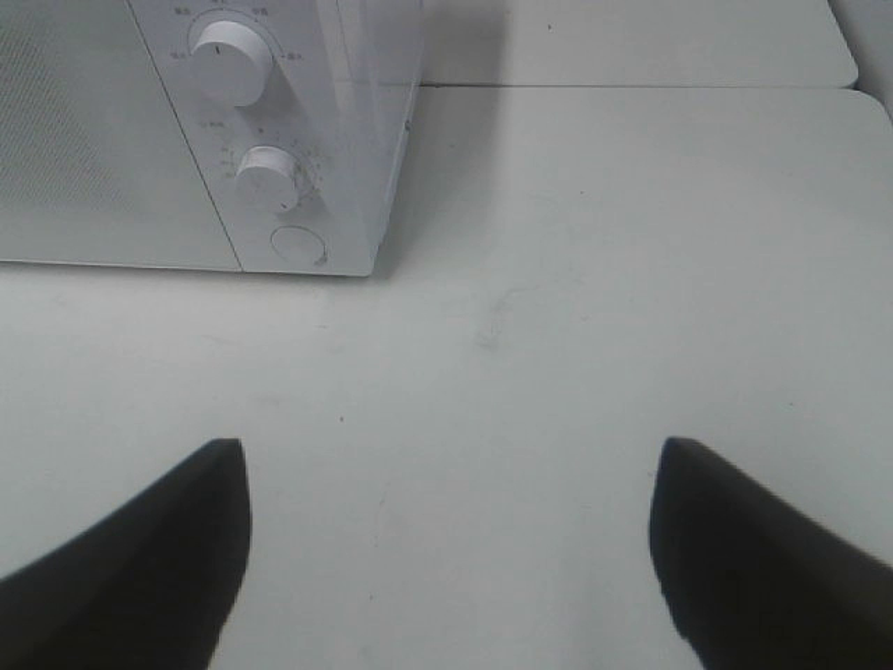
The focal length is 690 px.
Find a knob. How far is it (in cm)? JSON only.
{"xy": [230, 56], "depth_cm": 33.6}
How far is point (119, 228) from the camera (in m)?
0.466
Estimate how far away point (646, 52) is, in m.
0.659
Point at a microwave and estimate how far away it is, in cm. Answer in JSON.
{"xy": [182, 133], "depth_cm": 39.7}
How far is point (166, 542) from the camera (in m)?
0.087
